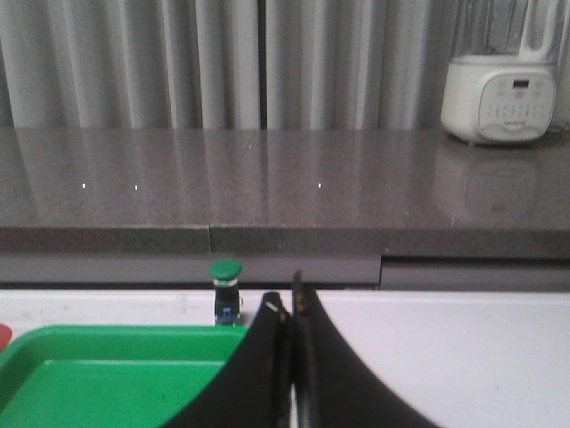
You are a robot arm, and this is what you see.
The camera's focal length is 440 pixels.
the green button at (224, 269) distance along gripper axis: 34.7 centimeters
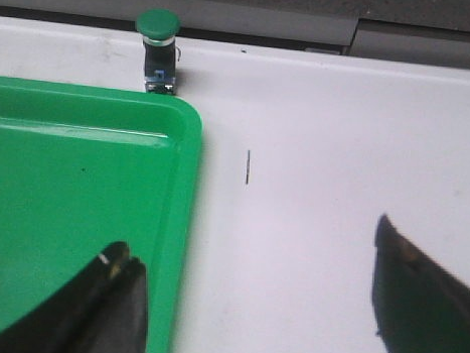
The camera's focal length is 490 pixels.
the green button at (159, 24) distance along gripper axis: 34.6 centimeters
